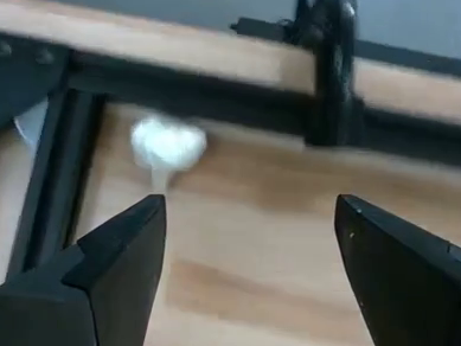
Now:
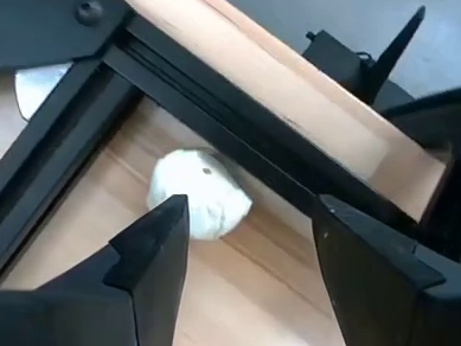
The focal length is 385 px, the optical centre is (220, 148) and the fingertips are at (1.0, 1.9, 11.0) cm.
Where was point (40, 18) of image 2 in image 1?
[15, 78]
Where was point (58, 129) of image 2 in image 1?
[58, 144]
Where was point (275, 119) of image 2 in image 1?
[199, 76]
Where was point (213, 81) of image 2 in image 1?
[147, 70]
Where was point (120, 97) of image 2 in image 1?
[88, 107]
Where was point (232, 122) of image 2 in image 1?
[172, 90]
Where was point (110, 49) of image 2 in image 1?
[70, 77]
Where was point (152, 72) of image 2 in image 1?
[104, 79]
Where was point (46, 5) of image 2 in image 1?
[14, 68]
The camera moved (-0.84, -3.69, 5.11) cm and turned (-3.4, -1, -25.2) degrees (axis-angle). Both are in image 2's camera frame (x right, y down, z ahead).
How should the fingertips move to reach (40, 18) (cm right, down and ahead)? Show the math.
In image 1: (15, 78)
Lens distortion: small
Without the rotation = (15, 78) rotated by (3.4, 1, 25.2) degrees = (74, -25)
Shift in y = -25 - 18 = -43 px
Pixels from centre = -25 - 148 = -173 px
Depth = (focal length * move down - pixels from centre * move ahead) / shift = (385 * (-3.69) - (-173) * 5.11) / (-43) = (-1420.65 - (-884.03)) / (-43) = -536.62 / (-43) = 12.5 cm
Right of the camera = (x - centre x) * depth / focal length = (40 - 220) * 12.5 / 385 = -5.8 cm
Down from the camera = (y - centre y) * depth / focal length = (18 - 148) * 12.5 / 385 = -4.2 cm
Offset = (right, down, depth) - fingertips = (-5.8, -4.2, 12.5) - (1.0, 1.9, 11.0) = (-6.8, -6.1, 1.5) cm
Between the fingers? no
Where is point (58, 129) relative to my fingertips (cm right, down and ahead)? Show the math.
In image 1: (58, 144)
Lens distortion: small
Without the rotation = (58, 144) rotated by (3.4, 1, 25.2) degrees = (86, 55)
Shift in y = 55 - 129 = -74 px
Pixels from centre = 55 - 148 = -93 px
Depth = (focal length * move down - pixels from centre * move ahead) / shift = (385 * (-3.69) - (-93) * 5.11) / (-74) = (-1420.65 - (-475.23)) / (-74) = -945.42 / (-74) = 12.8 cm
Right of the camera = (x - centre x) * depth / focal length = (58 - 220) * 12.8 / 385 = -5.4 cm
Down from the camera = (y - centre y) * depth / focal length = (129 - 148) * 12.8 / 385 = -0.6 cm
Offset = (right, down, depth) - fingertips = (-5.4, -0.6, 12.8) - (1.0, 1.9, 11.0) = (-6.4, -2.5, 1.8) cm
Between the fingers? no
